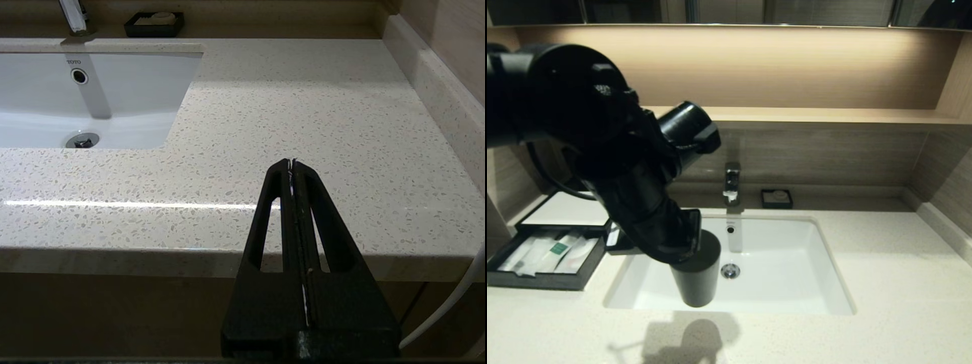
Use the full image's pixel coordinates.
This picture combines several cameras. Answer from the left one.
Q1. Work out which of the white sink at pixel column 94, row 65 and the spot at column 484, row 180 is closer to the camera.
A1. spot at column 484, row 180

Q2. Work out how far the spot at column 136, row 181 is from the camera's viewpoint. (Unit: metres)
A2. 0.301

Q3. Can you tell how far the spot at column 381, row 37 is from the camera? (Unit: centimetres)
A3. 51.3

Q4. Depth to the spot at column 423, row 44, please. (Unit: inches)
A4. 15.4

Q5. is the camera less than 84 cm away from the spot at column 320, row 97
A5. Yes

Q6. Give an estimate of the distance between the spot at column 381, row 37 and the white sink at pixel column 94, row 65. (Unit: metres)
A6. 0.483

